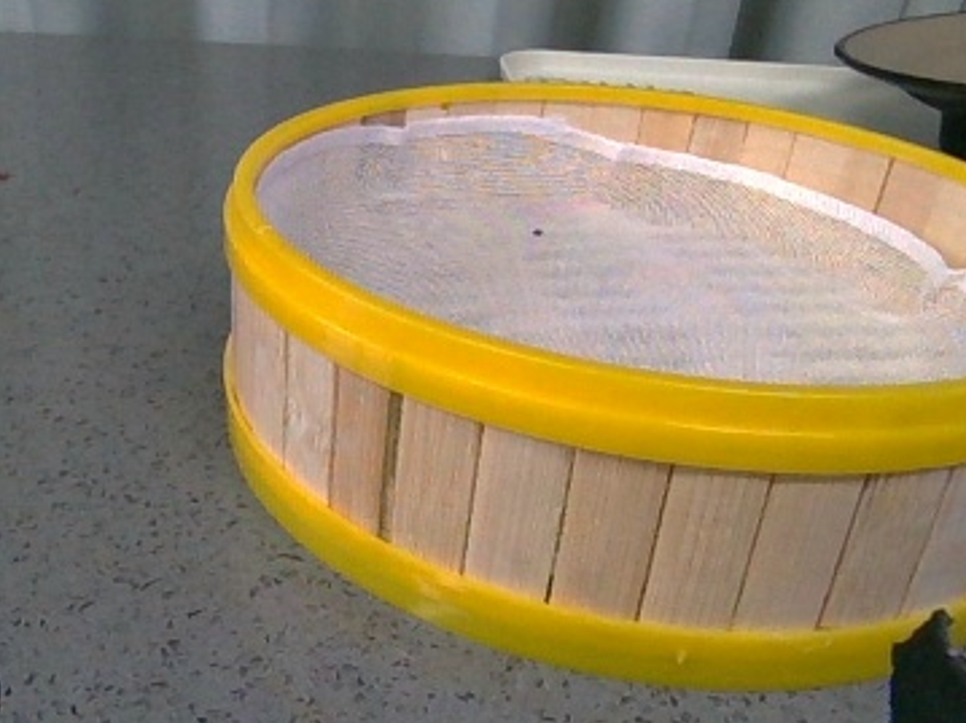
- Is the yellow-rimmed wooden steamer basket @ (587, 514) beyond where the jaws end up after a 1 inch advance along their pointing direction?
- yes
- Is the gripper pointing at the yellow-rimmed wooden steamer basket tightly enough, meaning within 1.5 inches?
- no
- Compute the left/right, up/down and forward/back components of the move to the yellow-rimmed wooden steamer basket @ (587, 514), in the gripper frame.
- right 1.4 inches, down 1.5 inches, forward 3.3 inches
